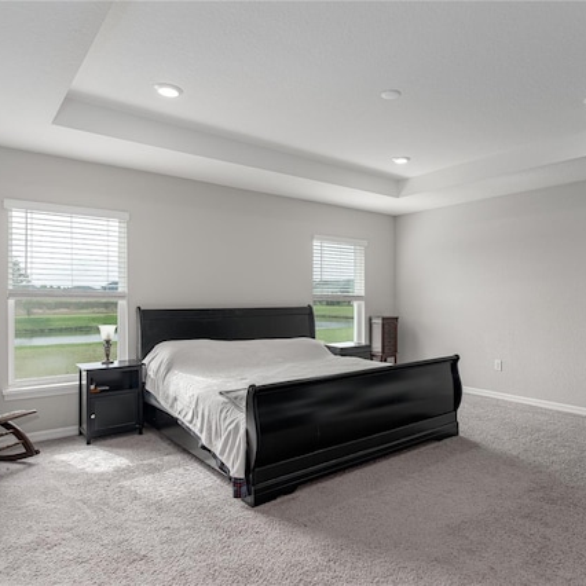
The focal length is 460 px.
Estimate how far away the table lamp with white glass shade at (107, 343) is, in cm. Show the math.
Edges: (106, 324), (111, 363)
Actual size ~ 35.0 cm
Size in the image = sqrt((111 - 106)**2 + (363 - 324)**2) = 39 px
Distance from the camera = focal length * actual size / size in the image = 460 * 35.0 / 39 = 412.8 cm
